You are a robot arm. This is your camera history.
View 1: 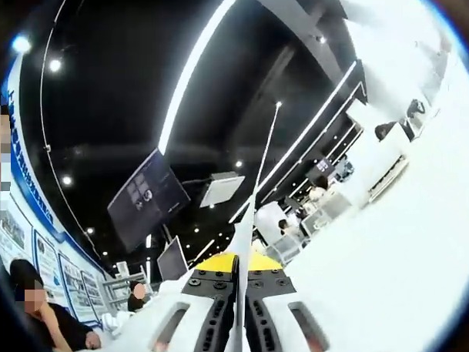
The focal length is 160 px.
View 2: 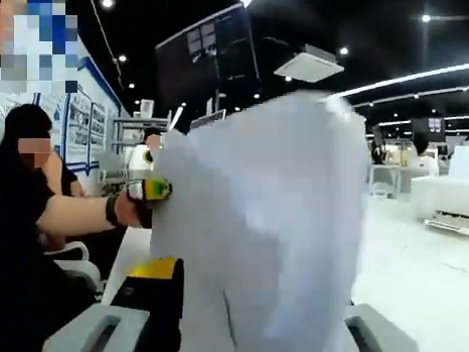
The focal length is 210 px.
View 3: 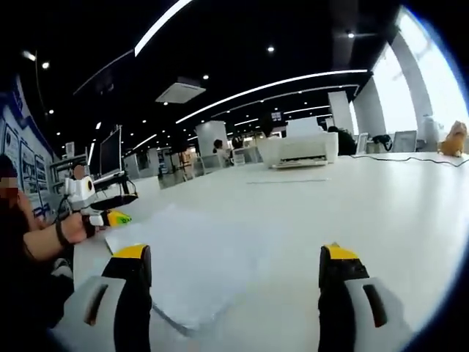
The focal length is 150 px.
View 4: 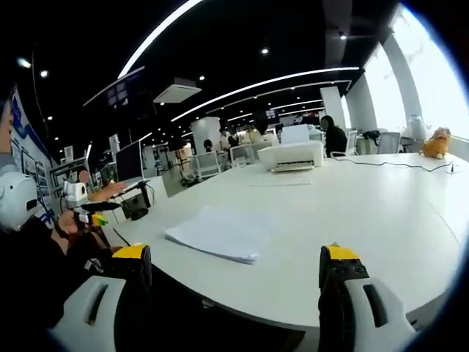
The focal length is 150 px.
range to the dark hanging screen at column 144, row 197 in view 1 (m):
0.78
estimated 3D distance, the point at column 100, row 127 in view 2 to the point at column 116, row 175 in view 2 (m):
0.99
